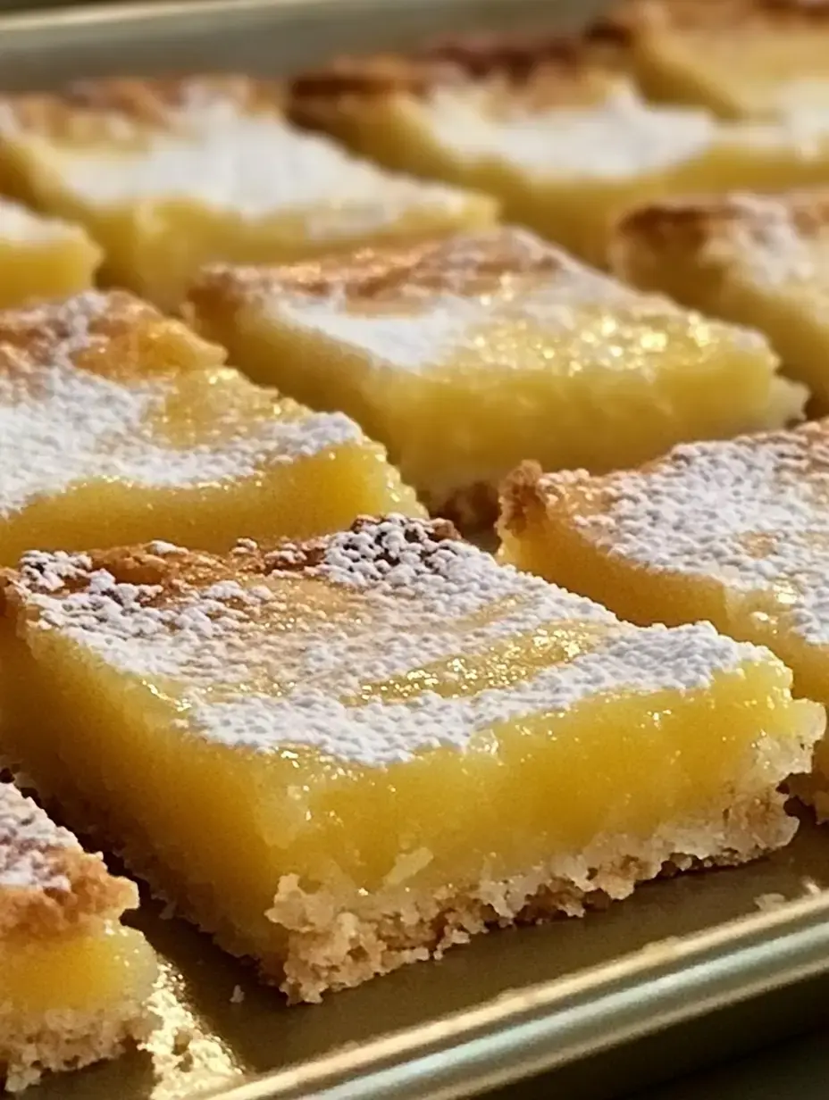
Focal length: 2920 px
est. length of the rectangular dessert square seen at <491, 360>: 7.0 centimetres.
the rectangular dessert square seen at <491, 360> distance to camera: 32.4 centimetres.
